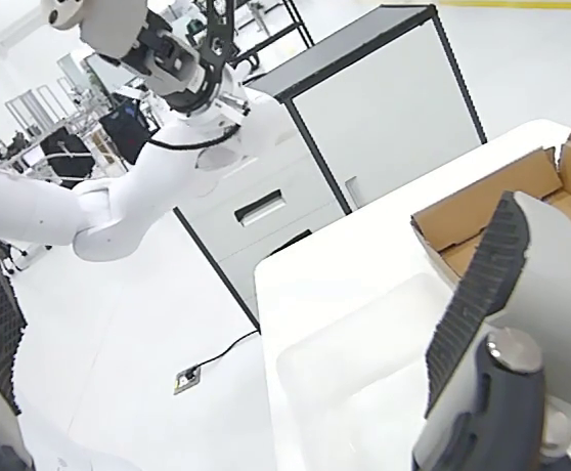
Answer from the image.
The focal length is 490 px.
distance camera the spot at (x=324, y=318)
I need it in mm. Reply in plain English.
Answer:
The distance between the lens and the spot at (x=324, y=318) is 735 millimeters.
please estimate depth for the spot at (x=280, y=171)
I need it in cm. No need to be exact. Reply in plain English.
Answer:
The camera sees the spot at (x=280, y=171) at a depth of 112 centimeters.
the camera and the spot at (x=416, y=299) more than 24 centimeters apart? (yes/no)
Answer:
Yes.
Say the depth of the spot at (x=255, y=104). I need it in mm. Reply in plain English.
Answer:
From where the picture was taken, the spot at (x=255, y=104) is about 529 millimeters away.
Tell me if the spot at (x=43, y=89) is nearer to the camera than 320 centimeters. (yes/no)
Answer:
No.
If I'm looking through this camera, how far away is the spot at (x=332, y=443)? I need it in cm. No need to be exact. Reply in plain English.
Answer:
The z-distance from the camera to the spot at (x=332, y=443) is 55 centimeters.
